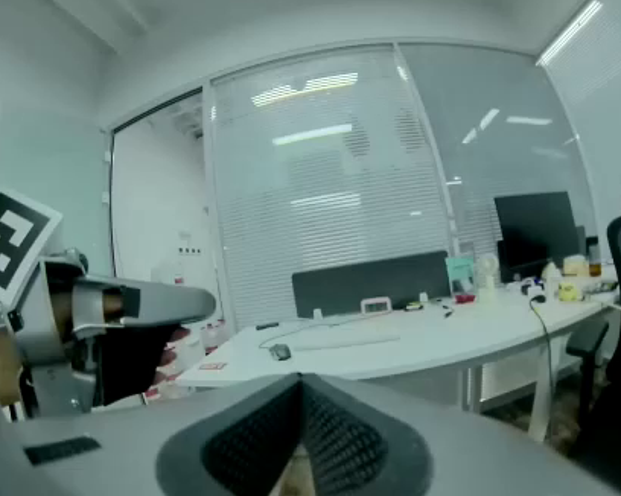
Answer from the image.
### what is the distance from camera to point (245, 224) minus the distance to point (207, 376)
In metres, please. Digits only.
0.65

### what is the distance from camera to point (344, 52) minus the distance to point (428, 257)
In metres, please. Digits only.
0.20

### Please tell me the depth of point (239, 52) as seen from the camera. In metres, please. Digits only.
1.31

### What's the range from the camera to point (230, 317)? In metres, please. Digits only.
1.18

### Is it more than 0.6 meters from the camera to point (257, 57)?
Yes.

